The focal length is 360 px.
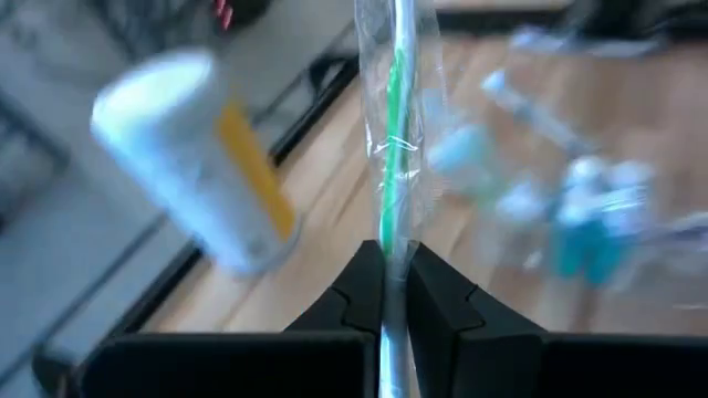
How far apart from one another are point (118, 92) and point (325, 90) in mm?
361

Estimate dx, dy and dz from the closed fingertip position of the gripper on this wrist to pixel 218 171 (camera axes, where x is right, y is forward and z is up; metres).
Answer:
(-0.126, 0.191, 0.044)

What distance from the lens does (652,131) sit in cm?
40.8

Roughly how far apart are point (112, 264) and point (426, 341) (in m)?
2.089

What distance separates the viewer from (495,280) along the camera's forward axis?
33.8 centimetres

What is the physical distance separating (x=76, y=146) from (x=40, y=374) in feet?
9.637

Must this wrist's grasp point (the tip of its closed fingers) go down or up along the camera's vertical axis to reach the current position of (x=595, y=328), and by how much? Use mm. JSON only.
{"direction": "down", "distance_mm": 85}

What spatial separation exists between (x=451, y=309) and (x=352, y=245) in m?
0.337

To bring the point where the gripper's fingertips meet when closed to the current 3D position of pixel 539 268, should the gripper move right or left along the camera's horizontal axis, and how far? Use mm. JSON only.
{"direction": "right", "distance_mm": 162}

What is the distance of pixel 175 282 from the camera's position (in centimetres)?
41.8

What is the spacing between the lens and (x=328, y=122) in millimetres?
574

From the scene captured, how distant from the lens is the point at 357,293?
72 millimetres

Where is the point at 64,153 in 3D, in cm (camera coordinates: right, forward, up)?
(-213.0, 258.6, 35.8)

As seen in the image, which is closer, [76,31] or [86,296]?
[86,296]

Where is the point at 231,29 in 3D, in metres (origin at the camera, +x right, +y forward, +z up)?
(-1.166, 3.330, 1.618)

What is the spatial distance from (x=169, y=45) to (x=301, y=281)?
358.0 centimetres

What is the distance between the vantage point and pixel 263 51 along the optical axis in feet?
9.798

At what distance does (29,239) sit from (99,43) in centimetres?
169.6

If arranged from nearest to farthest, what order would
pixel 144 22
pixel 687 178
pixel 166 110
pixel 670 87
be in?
pixel 166 110, pixel 687 178, pixel 670 87, pixel 144 22

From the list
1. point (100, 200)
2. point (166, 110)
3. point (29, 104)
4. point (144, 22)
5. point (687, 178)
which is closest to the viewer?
point (166, 110)

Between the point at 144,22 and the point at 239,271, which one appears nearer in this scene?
the point at 239,271

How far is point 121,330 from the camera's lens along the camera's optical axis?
0.379m

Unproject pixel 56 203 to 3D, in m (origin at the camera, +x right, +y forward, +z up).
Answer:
(-1.857, 2.196, -0.012)

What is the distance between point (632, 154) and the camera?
1.291ft

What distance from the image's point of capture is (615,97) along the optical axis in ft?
1.499

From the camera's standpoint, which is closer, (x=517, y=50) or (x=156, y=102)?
(x=156, y=102)

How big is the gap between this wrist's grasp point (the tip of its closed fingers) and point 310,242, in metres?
0.317
